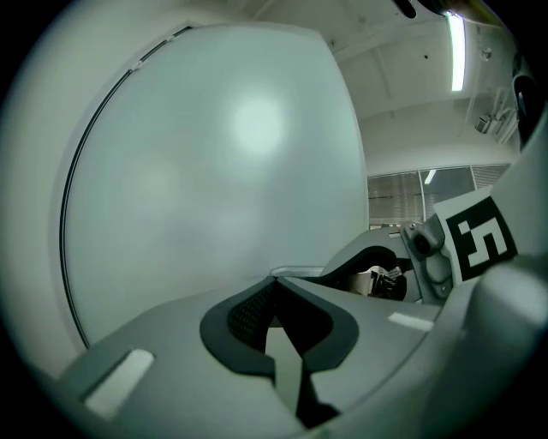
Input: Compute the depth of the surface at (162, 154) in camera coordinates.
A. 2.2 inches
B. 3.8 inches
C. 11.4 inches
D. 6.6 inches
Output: C
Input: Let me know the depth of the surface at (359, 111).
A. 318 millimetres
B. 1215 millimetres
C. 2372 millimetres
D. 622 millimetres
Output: C
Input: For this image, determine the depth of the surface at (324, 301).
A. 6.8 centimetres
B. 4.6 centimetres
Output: A
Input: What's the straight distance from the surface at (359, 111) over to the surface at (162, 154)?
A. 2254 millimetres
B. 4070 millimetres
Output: B
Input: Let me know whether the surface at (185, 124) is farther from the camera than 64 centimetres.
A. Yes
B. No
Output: B
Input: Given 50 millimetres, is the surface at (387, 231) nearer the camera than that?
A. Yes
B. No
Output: B
